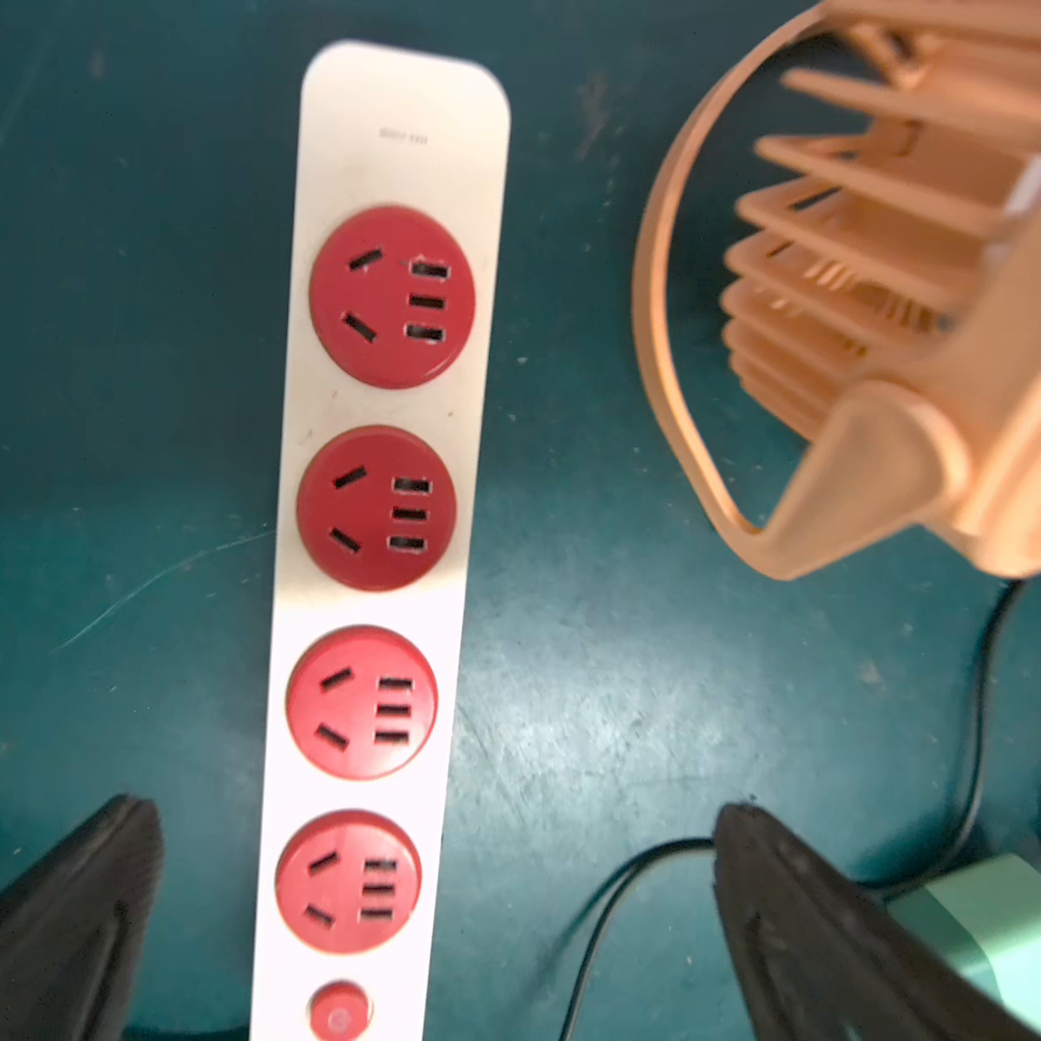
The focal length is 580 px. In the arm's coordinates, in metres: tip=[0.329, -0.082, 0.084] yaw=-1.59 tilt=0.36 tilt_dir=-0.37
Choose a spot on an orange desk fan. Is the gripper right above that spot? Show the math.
Orange desk fan: pixel (998, 301)
Where the gripper would land: (415, 707)
Offset right in the image: about 0.070 m
Offset up in the image: about 0.076 m
Image right, in the arm's axes = (cos(yaw), sin(yaw)) = (cos(-1.59), sin(-1.59)) = (-0.019, -1.000)
Image up, in the arm's axes = (-sin(yaw), cos(yaw)) = (1.000, -0.019)
Move = offset right * image right + offset up * image up = 0.070 * (-0.019, -1.000) + 0.076 * (1.000, -0.019) = (0.075, -0.071) m
Goal = tip + move = (0.329, -0.082) + (0.075, -0.071) = (0.404, -0.153) m
Distance to move = sqrt(0.075^2 + (-0.071)^2) = 0.103 m
Lined up (within 0.02 m)? 0.103 >= 0.02, so no
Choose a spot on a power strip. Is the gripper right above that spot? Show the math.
Power strip: pixel (403, 146)
Where the gripper would land: (415, 707)
Offset right in the image: about -0.001 m
Offset up in the image: about 0.117 m
Image right, in the arm's axes = (cos(yaw), sin(yaw)) = (cos(-1.59), sin(-1.59)) = (-0.019, -1.000)
Image up, in the arm's axes = (-sin(yaw), cos(yaw)) = (1.000, -0.019)
Move = offset right * image right + offset up * image up = -0.001 * (-0.019, -1.000) + 0.117 * (1.000, -0.019) = (0.117, -0.001) m
Goal = tip + move = (0.329, -0.082) + (0.117, -0.001) = (0.446, -0.083) m
Distance to move = sqrt(0.117^2 + (-0.001)^2) = 0.117 m
Lined up (within 0.02 m)? 0.117 >= 0.02, so no
